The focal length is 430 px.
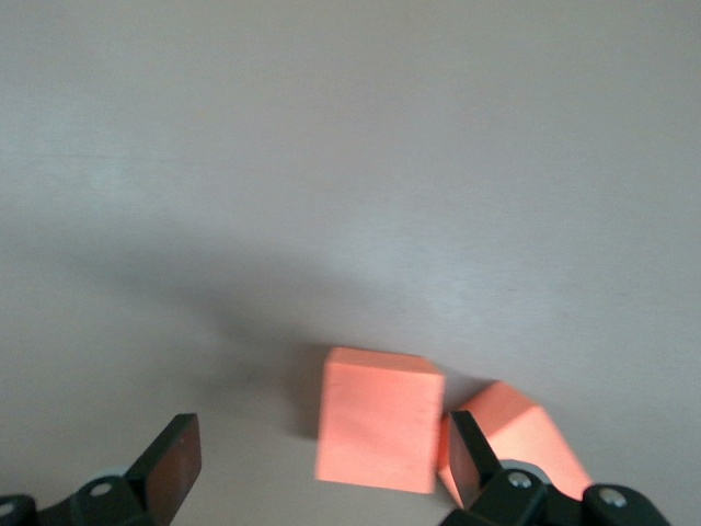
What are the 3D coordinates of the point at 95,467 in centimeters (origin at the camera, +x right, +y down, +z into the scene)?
(-16.7, 13.2, 27.2)

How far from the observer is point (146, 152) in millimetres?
282

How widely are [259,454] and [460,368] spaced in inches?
5.56

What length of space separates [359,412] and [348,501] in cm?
9.0

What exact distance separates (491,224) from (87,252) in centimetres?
26.8

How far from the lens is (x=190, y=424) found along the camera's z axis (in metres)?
0.140

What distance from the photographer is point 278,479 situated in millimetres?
271

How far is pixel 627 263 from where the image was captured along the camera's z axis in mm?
276

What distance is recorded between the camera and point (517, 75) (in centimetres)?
28.2

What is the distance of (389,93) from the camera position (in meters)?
0.283

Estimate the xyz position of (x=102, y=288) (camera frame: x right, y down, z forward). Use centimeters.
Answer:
(-16.6, 1.6, 27.8)

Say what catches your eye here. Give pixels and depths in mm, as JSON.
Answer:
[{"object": "orange block", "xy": [378, 418], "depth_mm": 221}]

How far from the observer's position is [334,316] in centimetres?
27.6

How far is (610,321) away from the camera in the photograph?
274 millimetres

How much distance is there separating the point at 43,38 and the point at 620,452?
0.472m
